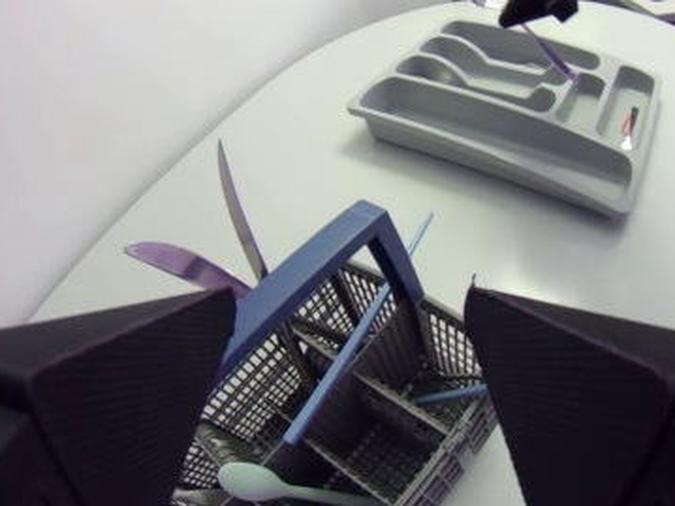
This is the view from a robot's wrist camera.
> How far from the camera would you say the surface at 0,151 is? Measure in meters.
Depth: 0.436 m.
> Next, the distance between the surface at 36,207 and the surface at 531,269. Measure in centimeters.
My estimate is 64.2 cm.
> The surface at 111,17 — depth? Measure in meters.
Roughly 0.487 m.
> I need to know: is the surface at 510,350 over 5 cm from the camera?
Yes.
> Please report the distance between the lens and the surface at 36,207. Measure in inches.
The camera is 20.1 in from the surface at 36,207.
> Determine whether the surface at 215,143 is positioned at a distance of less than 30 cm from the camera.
No.
